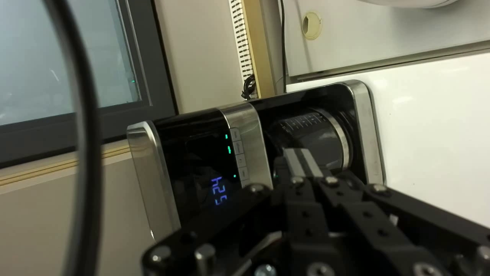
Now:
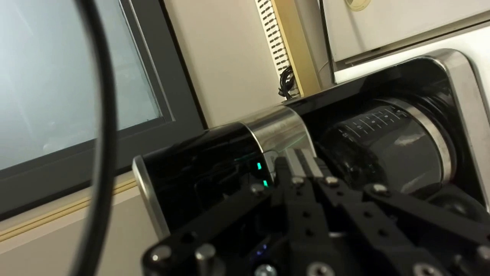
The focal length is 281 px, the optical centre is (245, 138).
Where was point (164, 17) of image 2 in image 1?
[153, 16]
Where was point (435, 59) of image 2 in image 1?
[347, 86]
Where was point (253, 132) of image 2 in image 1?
[225, 115]
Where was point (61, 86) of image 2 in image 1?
[49, 60]
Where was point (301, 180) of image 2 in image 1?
on the gripper
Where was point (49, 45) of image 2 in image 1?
[43, 22]
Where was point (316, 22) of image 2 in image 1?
[279, 43]
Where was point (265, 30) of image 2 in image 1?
[237, 42]
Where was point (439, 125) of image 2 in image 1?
[345, 130]
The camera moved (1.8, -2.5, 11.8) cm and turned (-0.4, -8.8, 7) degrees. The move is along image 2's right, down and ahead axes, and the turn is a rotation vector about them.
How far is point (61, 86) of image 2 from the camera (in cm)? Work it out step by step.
In image 1: (49, 60)
Lens distortion: small
With the camera's turn undone = (49, 60) rotated by (0.4, 8.8, -7) degrees = (100, 85)
Shift in x = 100 - 61 = 39 px
Pixels from centre = 100 - 245 = -145 px
Depth = (focal length * move right - pixels from centre * move ahead) / shift = (281 * 1.8 - (-145) * 11.8) / 39 = (505.8 - (-1711)) / 39 = 2216.8 / 39 = 56.8 cm
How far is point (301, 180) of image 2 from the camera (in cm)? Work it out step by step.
In image 1: it moves with the camera, so can't triangulate
Depth ~ 13.1 cm
